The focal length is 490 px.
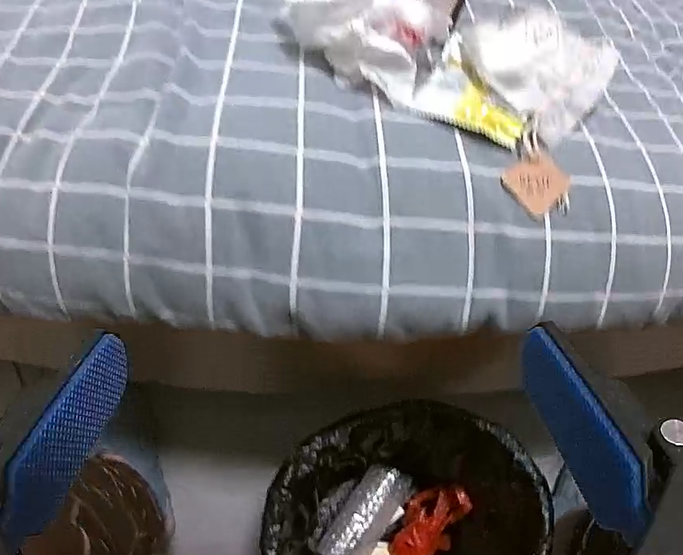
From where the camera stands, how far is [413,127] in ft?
0.95

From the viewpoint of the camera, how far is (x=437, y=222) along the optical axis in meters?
0.27

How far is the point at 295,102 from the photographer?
287 millimetres

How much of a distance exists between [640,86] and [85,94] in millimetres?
445

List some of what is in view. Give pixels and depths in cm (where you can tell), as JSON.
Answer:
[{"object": "black-lined bin", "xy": [410, 532], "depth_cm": 54.8}, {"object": "yellow-and-white packet", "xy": [474, 107], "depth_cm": 29.2}, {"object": "grey checked bed", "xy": [86, 123], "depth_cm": 26.9}, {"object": "crumpled white wrapper", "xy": [358, 33], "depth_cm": 27.5}, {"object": "brown tag", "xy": [536, 183], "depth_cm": 27.6}, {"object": "clear plastic bag", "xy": [542, 67]}]

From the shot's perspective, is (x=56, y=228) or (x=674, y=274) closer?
(x=56, y=228)

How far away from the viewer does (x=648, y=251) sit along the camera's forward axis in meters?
0.28

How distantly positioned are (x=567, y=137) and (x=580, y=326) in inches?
4.91

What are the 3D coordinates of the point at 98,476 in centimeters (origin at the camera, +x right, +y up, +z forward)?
(-23.2, -20.5, 41.7)

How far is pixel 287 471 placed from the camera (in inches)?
17.04

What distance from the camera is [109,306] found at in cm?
27.0

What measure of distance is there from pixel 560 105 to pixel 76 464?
32.3 cm

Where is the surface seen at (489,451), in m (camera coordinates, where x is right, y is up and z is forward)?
(0.154, -0.186, 0.481)

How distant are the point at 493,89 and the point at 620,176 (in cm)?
10.4

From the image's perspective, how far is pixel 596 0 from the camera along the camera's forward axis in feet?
1.40

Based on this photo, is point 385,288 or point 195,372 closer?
point 385,288

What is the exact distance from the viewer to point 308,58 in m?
0.31

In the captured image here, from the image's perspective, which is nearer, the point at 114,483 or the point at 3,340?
the point at 3,340
